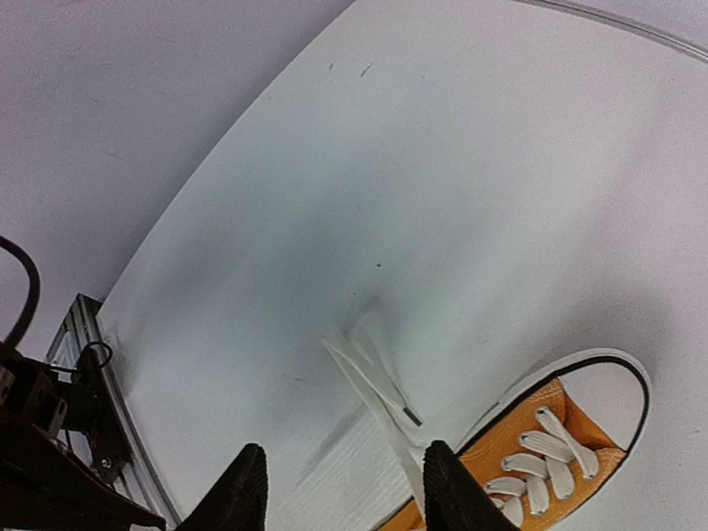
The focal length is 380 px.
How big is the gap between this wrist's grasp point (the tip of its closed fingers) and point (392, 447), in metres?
0.183

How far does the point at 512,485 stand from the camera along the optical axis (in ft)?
0.555

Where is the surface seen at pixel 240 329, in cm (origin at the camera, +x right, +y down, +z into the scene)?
(-10.3, 6.2, 36.1)

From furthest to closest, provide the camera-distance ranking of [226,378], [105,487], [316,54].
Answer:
[316,54]
[226,378]
[105,487]

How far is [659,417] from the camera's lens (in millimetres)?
176

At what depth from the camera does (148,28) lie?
0.375 metres

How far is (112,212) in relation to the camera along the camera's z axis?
0.480 metres

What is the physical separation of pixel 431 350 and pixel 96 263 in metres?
0.507

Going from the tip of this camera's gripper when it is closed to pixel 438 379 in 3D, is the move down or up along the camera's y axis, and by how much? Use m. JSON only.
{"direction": "down", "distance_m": 0.030}

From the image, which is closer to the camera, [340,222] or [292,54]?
[340,222]

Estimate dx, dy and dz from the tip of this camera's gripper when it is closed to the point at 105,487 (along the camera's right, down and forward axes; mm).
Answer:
(-115, 52, 39)

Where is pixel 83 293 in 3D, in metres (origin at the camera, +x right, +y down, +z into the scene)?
(-0.418, 0.044, 0.508)

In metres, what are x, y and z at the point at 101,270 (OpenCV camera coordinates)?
(-0.382, 0.007, 0.512)

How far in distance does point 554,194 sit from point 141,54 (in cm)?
49.3

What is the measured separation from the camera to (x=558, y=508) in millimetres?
154

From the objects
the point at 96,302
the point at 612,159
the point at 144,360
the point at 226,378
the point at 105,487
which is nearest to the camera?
the point at 105,487

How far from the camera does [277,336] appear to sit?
0.338 m

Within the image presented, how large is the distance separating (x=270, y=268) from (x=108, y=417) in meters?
0.292

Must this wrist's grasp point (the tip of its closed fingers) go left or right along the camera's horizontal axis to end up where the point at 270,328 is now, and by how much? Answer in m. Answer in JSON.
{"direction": "left", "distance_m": 0.072}

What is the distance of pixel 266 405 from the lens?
317 millimetres

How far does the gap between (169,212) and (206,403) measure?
11.28 inches

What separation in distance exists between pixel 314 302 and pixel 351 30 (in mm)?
396

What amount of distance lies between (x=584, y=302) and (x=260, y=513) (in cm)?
24.1

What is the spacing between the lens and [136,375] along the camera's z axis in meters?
0.418

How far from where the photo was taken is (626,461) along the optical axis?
0.177 meters

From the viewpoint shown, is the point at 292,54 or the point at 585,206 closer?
the point at 585,206
